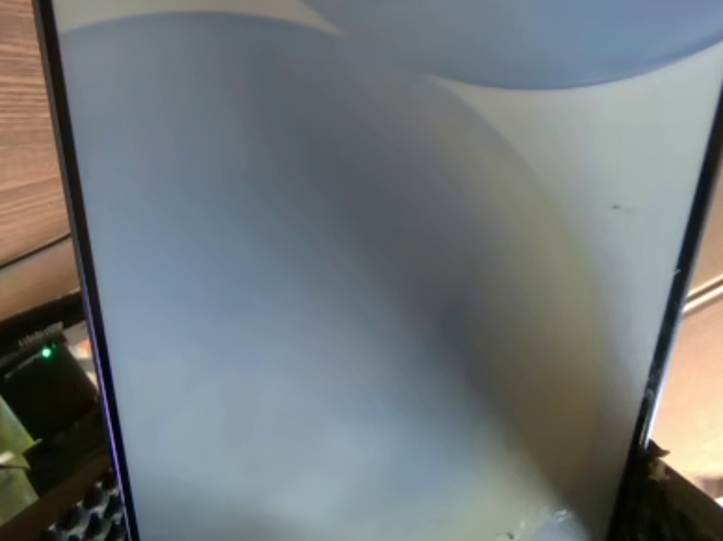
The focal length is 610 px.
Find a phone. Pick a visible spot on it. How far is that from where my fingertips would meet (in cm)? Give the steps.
Where the fingertips would meet: at (341, 488), depth ≈ 9.5 cm
Phone: at (393, 127), depth ≈ 6.7 cm
Ahead = object depth - fingertip depth = 6.7 - 9.5 = -2.8 cm
Right of the fingertips ≈ 0.6 cm
Down from the fingertips ≈ -5.0 cm
Total distance = √(ahead² + right² + down²) = √((-2.8)² + 0.6² + (-5.0)²) = 5.8 cm
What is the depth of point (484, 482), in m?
0.09
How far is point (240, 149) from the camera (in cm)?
6.9
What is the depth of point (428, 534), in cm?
9.0
